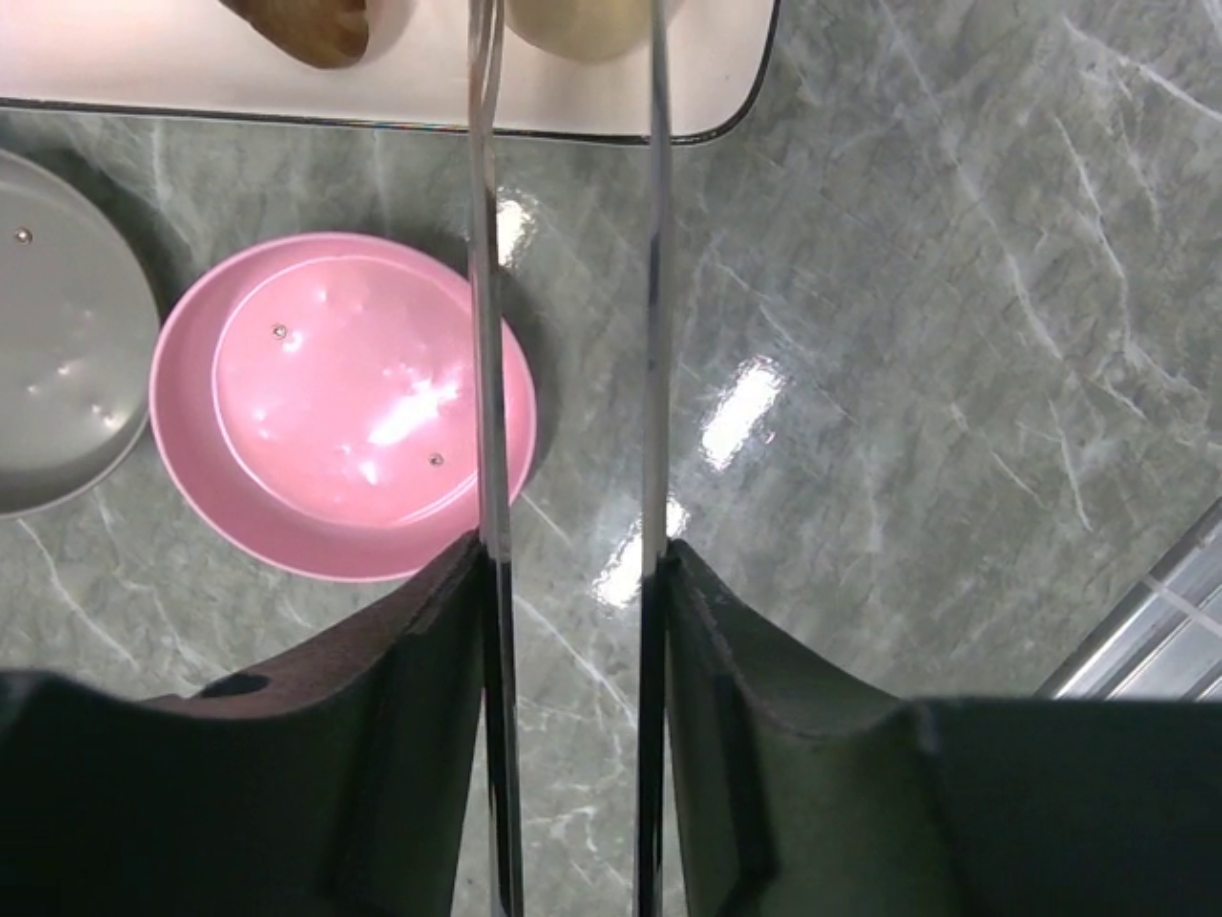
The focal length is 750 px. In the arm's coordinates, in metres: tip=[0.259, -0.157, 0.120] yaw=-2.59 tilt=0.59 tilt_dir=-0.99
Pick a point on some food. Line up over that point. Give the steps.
Food: pixel (325, 33)
Where the gripper would land: (600, 422)
Error right in the picture ≈ -0.073 m
Error up in the picture ≈ 0.112 m
Picture right, in the arm's axes = (cos(yaw), sin(yaw)) = (cos(-2.59), sin(-2.59)) = (-0.852, -0.524)
Picture up, in the arm's axes = (-sin(yaw), cos(yaw)) = (0.524, -0.852)
Move = error right × picture right + error up × picture up = -0.073 × (-0.852, -0.524) + 0.112 × (0.524, -0.852) = (0.121, -0.057) m
Target = tip + move = (0.259, -0.157) + (0.121, -0.057) = (0.380, -0.214) m
Length of the move = √(0.121² + (-0.057)²) = 0.134 m
Lined up to begin with (within 0.02 m)? 0.134 ≥ 0.02, so no
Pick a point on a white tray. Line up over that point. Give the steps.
White tray: pixel (117, 56)
Where the gripper would land: (600, 422)
Error right in the picture ≈ -0.133 m
Error up in the picture ≈ 0.108 m
Picture right, in the arm's axes = (cos(yaw), sin(yaw)) = (cos(-2.59), sin(-2.59)) = (-0.852, -0.524)
Picture up, in the arm's axes = (-sin(yaw), cos(yaw)) = (0.524, -0.852)
Move = error right × picture right + error up × picture up = -0.133 × (-0.852, -0.524) + 0.108 × (0.524, -0.852) = (0.170, -0.022) m
Target = tip + move = (0.259, -0.157) + (0.170, -0.022) = (0.429, -0.179) m
Length of the move = √(0.170² + (-0.022)²) = 0.171 m
Lined up to begin with (within 0.02 m)? 0.171 ≥ 0.02, so no
